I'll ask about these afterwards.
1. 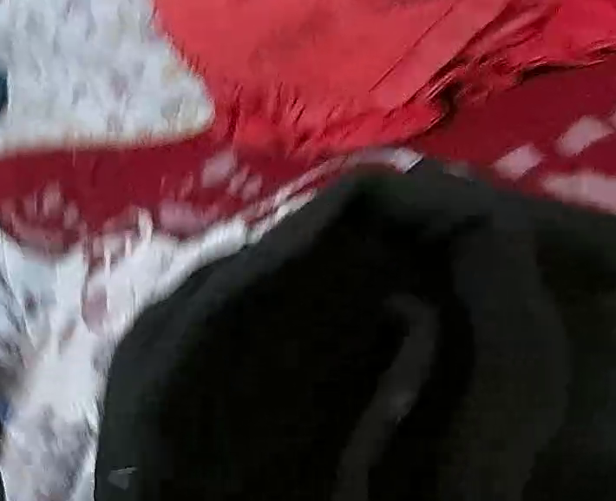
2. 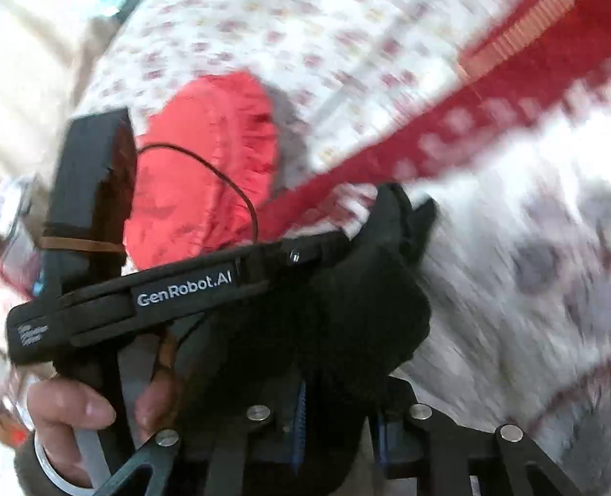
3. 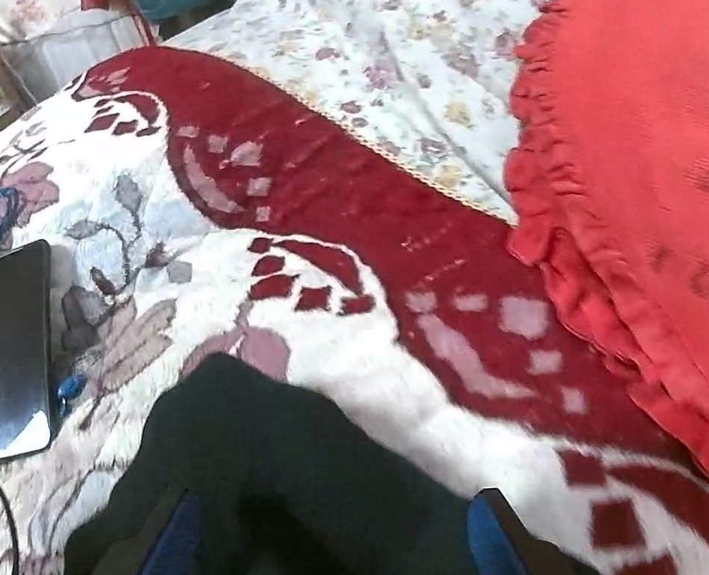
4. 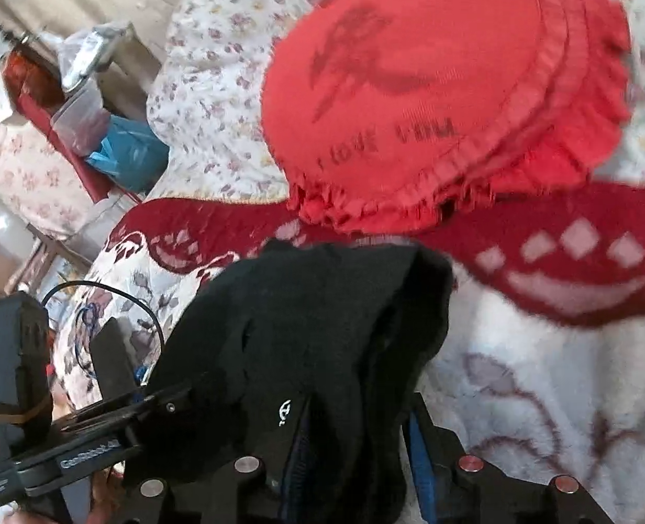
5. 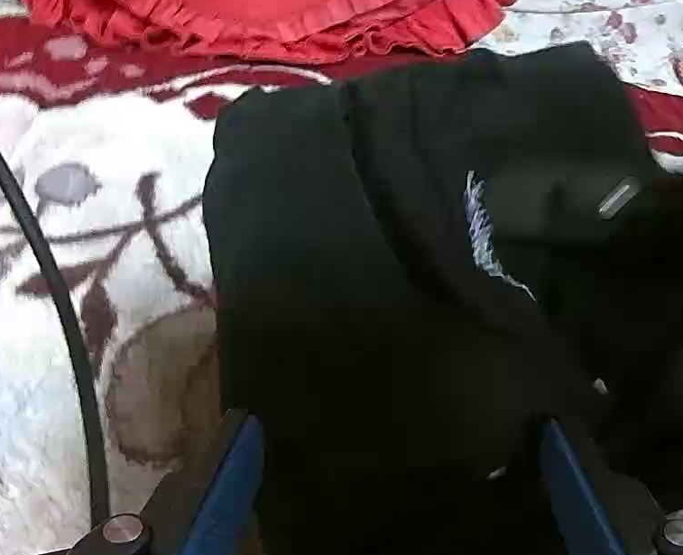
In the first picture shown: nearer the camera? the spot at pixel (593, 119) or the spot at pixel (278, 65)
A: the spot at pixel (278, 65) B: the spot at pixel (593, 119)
B
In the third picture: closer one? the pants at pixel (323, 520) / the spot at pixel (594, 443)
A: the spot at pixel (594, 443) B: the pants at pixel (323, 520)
B
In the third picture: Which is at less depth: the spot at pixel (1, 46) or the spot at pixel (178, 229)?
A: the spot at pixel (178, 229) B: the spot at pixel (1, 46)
A
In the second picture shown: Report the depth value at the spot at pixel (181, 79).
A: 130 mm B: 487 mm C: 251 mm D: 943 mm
B
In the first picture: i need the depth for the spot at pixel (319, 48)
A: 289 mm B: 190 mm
A
